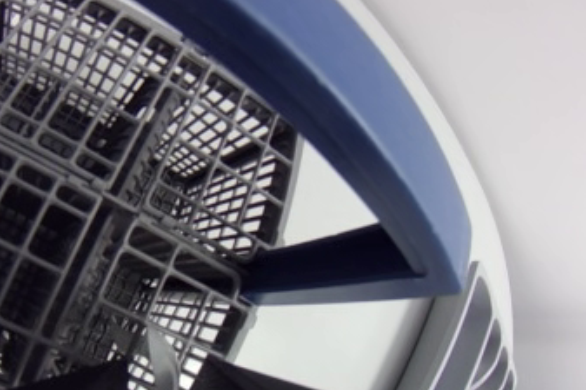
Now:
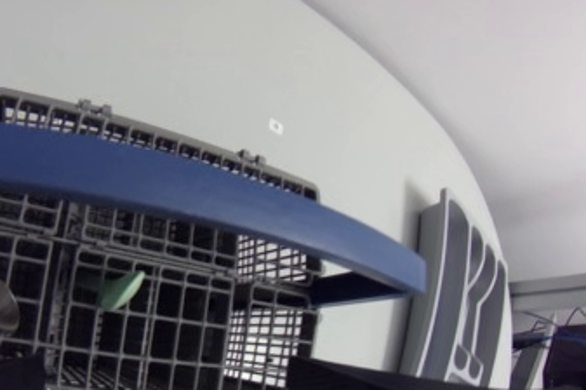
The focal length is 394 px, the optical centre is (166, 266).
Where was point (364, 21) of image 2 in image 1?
[432, 50]
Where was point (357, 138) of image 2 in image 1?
hidden
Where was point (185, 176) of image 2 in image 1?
moved
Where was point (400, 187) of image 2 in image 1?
hidden
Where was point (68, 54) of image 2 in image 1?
out of view
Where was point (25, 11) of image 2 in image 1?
out of view
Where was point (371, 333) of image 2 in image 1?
out of view
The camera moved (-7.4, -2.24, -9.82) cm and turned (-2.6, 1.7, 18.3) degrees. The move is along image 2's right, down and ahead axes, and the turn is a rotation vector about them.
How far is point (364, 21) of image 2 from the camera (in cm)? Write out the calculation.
Same point in image 1: (432, 50)
Lens distortion: too large to triangulate
Depth ~ 47.4 cm
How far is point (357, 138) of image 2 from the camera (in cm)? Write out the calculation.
Same point in image 1: hidden, so can't triangulate
Depth ~ 46.1 cm
